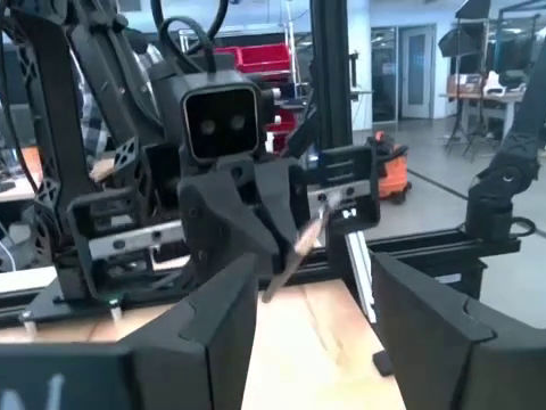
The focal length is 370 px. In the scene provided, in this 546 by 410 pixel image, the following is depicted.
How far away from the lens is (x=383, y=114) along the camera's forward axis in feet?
14.918

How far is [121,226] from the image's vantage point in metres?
0.201

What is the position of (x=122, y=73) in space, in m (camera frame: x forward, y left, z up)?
(0.337, 0.136, 0.119)

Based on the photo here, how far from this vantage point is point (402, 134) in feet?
15.028

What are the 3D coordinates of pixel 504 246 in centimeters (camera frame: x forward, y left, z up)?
(54.7, -35.3, -6.3)

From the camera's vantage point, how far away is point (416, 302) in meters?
0.076

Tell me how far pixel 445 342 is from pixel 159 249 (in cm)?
17.3

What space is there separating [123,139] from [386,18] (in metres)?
4.783

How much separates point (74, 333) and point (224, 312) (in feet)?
1.570

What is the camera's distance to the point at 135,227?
0.666ft

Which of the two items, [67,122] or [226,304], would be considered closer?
[226,304]

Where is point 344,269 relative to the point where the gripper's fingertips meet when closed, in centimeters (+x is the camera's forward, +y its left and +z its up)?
(41.1, -8.8, -7.1)

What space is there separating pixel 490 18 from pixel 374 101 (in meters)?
1.512

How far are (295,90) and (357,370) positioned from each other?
3931mm

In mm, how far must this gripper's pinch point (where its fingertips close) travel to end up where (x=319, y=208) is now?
119

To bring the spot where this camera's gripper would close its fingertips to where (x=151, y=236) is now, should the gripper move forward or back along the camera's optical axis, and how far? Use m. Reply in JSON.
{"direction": "forward", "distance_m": 0.094}

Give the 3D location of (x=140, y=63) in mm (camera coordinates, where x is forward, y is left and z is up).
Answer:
(352, 126, 134)

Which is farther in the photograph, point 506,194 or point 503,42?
point 503,42

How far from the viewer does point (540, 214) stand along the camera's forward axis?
2.732 meters

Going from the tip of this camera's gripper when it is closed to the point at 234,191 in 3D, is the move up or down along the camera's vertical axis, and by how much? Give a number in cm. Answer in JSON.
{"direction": "up", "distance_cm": 2.7}

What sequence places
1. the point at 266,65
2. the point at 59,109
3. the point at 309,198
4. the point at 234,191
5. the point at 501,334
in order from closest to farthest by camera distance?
the point at 501,334 → the point at 234,191 → the point at 309,198 → the point at 59,109 → the point at 266,65

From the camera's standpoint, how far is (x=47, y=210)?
440 mm

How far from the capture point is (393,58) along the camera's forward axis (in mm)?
4426

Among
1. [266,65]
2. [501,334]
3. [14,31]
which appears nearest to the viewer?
[501,334]

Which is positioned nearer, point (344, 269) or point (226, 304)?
point (226, 304)

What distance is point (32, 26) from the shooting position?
0.363 meters

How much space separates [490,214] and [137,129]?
497mm
